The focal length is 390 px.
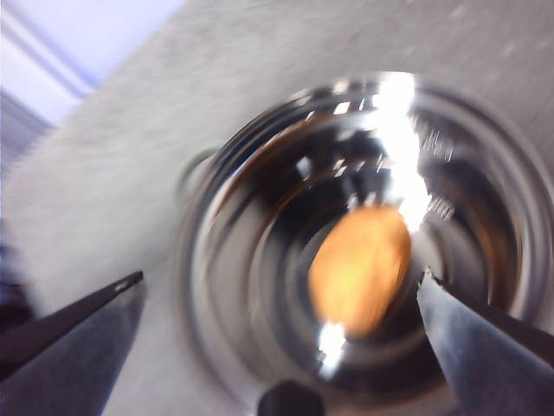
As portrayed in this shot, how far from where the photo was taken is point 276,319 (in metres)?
0.319

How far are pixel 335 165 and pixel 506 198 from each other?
0.135m

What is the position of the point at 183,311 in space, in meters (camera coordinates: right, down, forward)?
(-0.066, 0.069, 0.258)

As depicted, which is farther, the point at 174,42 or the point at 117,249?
the point at 174,42

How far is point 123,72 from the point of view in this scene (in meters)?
0.617

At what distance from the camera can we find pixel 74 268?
479 mm

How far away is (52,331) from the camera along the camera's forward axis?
8.8 centimetres

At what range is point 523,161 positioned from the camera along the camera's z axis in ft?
0.706

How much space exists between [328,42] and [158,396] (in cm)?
44.8

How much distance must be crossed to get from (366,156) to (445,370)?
0.218 meters

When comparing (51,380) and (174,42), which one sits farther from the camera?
(174,42)

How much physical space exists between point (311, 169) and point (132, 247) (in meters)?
0.256

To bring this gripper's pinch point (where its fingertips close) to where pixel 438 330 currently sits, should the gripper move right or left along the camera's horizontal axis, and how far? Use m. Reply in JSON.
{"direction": "right", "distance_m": 0.047}

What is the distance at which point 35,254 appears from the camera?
1.674 ft

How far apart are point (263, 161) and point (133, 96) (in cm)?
36.6

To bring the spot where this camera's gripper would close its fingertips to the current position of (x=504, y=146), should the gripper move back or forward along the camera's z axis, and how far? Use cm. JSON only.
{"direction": "forward", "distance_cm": 8.9}

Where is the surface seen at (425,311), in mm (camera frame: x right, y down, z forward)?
(46, 34, 127)

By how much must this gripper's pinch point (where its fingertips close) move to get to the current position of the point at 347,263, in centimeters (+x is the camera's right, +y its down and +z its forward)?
(4.3, 1.2, 13.1)

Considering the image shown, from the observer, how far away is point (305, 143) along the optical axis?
31.4 centimetres

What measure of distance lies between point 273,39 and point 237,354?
42.9 cm

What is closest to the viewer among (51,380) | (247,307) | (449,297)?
(51,380)

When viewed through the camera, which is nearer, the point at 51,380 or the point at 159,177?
the point at 51,380

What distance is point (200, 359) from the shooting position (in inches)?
9.48

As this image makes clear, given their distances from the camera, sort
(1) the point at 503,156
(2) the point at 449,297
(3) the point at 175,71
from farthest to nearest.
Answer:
(3) the point at 175,71 > (1) the point at 503,156 > (2) the point at 449,297

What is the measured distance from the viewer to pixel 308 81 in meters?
0.484

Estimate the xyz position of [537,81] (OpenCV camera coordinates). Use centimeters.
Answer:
(24.8, -12.4, 38.4)

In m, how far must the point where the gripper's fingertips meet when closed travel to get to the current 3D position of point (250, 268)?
0.195
